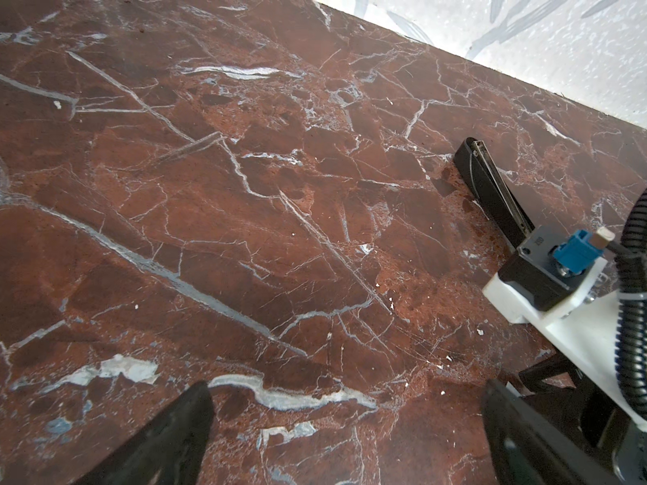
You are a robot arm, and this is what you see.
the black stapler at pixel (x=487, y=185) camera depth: 11.0 in
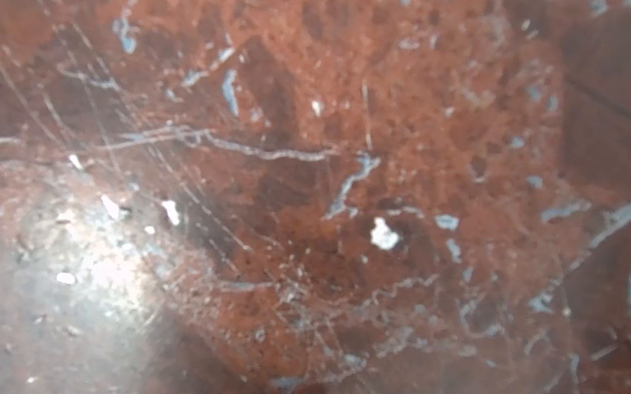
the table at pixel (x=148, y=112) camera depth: 3.0 in
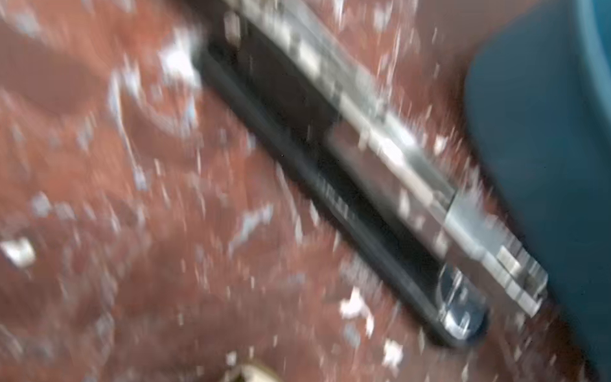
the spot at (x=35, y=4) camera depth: 5.1 in
